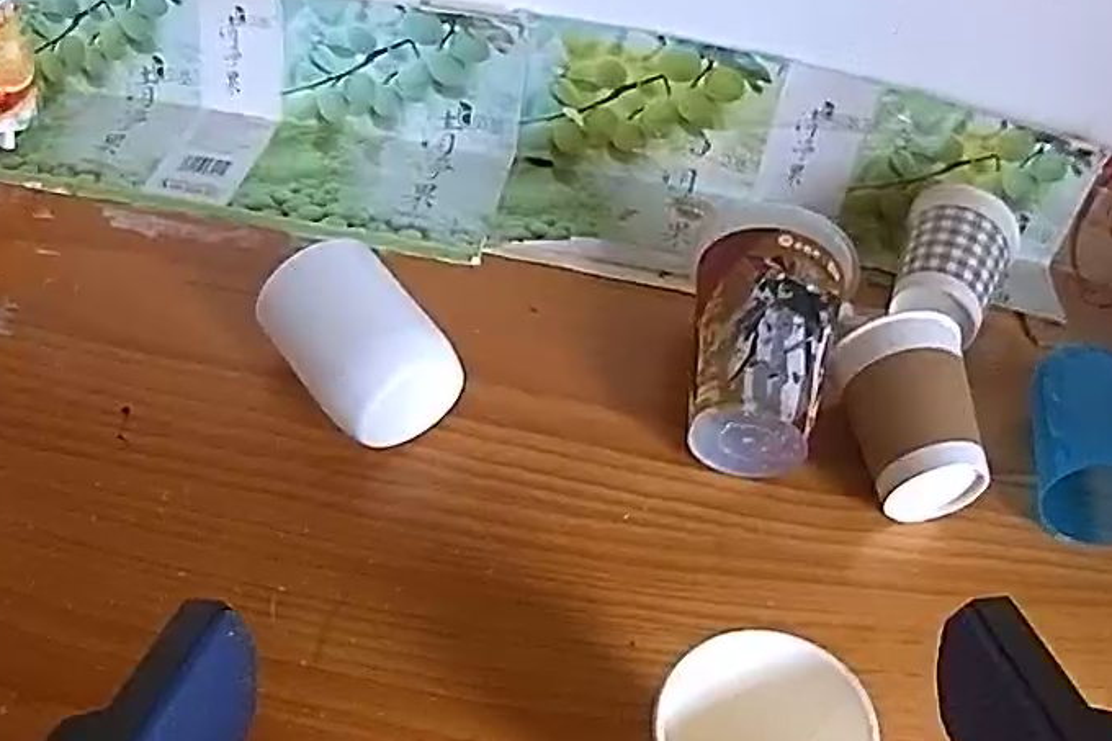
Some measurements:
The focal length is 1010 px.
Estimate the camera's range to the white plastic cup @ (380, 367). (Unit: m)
Approx. 0.416 m
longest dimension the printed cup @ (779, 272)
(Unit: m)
Approx. 0.128 m
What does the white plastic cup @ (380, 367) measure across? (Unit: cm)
Approx. 6.0 cm
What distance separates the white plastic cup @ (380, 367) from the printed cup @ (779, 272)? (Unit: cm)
Approx. 18.7 cm
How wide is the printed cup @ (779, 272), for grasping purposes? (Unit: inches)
Approx. 2.4 in
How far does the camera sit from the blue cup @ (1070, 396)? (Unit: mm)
Approx. 473 mm
